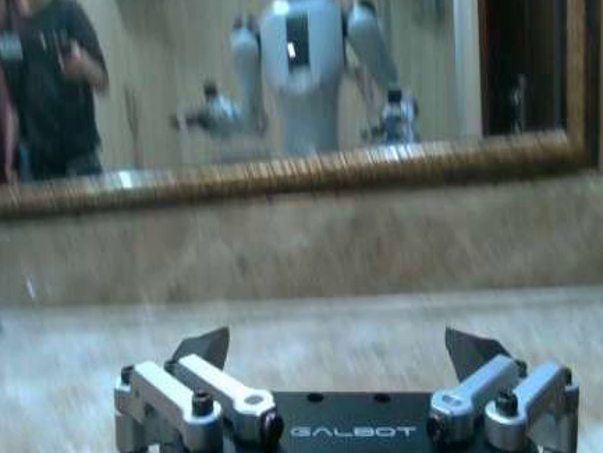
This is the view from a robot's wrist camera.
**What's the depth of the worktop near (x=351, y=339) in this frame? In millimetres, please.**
614 millimetres

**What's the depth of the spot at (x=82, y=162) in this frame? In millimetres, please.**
1876 millimetres

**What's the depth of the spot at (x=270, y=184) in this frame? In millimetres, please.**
714 millimetres

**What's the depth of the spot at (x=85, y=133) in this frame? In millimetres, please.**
1871 millimetres

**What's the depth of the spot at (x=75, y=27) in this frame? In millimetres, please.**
1856 millimetres

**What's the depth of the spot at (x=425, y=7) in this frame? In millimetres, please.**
2753 millimetres

